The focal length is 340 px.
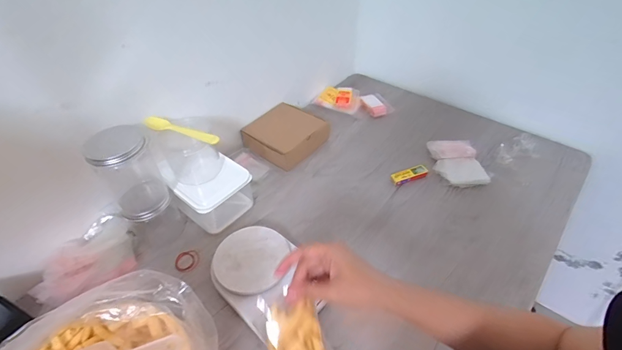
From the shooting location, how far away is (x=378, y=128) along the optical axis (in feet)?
3.024

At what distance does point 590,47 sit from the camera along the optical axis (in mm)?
552

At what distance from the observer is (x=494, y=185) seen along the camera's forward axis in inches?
29.53

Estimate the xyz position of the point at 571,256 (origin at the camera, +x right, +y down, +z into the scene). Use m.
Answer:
(0.778, 0.244, 1.025)

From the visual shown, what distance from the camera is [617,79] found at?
59.3 centimetres

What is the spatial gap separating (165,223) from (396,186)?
501mm

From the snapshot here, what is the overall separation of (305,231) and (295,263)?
12.57 inches

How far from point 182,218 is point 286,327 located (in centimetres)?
44.7

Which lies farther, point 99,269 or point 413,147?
point 413,147

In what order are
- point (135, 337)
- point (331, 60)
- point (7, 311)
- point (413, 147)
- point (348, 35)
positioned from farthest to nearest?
point (331, 60) > point (348, 35) > point (413, 147) > point (7, 311) > point (135, 337)

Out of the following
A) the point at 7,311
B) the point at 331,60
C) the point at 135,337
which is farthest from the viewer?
the point at 331,60

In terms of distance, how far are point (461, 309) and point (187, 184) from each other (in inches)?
20.99

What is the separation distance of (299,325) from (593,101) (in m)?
0.708

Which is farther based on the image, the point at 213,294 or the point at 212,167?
the point at 212,167

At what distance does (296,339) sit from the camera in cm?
35.6

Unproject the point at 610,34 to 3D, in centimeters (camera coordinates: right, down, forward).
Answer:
(43.8, -20.6, 50.3)

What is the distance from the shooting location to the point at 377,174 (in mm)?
808

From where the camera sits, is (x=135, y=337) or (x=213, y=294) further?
(x=213, y=294)

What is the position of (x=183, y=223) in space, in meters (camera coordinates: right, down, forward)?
(-0.265, 0.100, 0.717)

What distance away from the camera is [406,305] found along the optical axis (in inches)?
13.74

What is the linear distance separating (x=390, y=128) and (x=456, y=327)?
0.642 m

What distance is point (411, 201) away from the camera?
71.0cm

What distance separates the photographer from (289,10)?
112.5 centimetres
